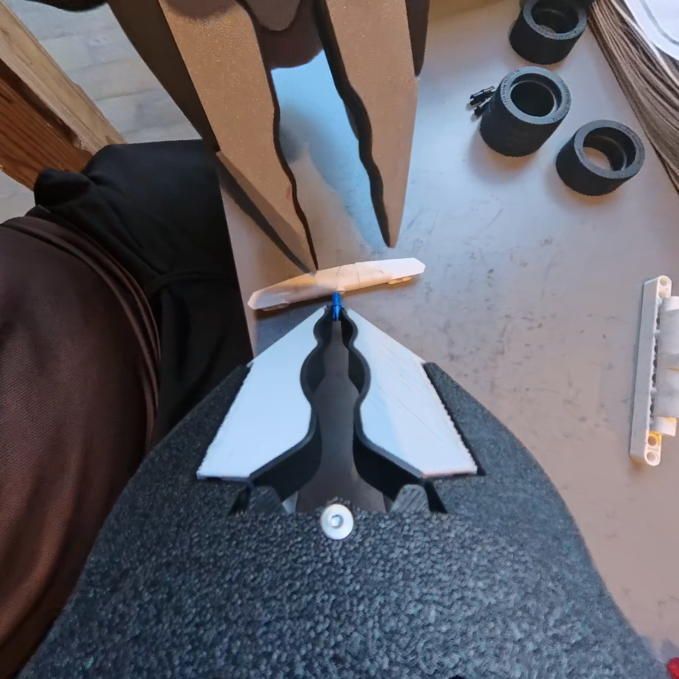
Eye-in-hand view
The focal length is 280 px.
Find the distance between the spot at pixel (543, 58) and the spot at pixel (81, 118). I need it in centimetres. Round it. 87 centimetres
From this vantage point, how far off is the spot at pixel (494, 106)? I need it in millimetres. 171 millimetres
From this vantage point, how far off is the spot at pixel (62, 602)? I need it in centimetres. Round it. 18 centimetres
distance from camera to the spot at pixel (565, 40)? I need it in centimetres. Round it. 19 centimetres
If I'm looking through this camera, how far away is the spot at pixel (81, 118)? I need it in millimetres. 623 millimetres
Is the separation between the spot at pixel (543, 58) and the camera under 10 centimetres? no
